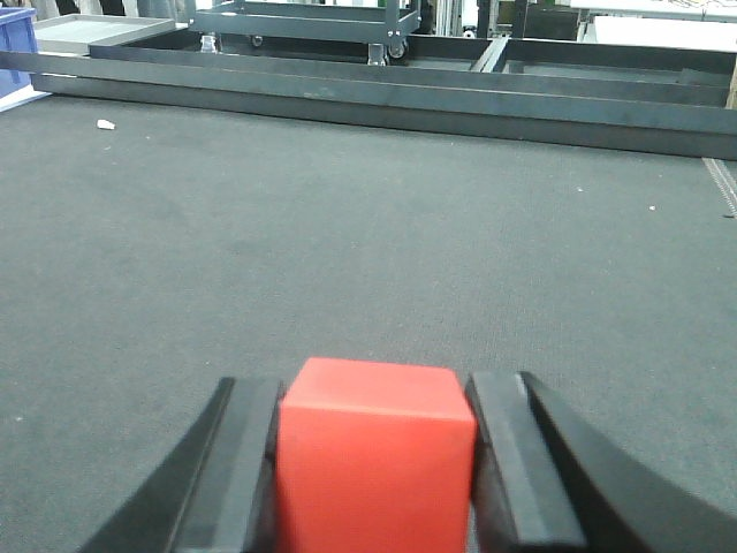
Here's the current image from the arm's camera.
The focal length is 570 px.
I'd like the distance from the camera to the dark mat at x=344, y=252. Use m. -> The dark mat at x=344, y=252 lies at roughly 0.649 m from the camera.
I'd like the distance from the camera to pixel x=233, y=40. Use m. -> Pixel x=233, y=40 lies at roughly 1.783 m from the camera.
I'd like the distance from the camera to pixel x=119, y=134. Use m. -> Pixel x=119, y=134 lies at roughly 0.985 m from the camera.
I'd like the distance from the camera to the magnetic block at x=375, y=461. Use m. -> The magnetic block at x=375, y=461 lies at roughly 0.095 m from the camera.
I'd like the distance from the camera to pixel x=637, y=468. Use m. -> Pixel x=637, y=468 lies at roughly 0.082 m from the camera.
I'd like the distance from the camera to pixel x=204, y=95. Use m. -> Pixel x=204, y=95 lies at roughly 1.082 m from the camera.
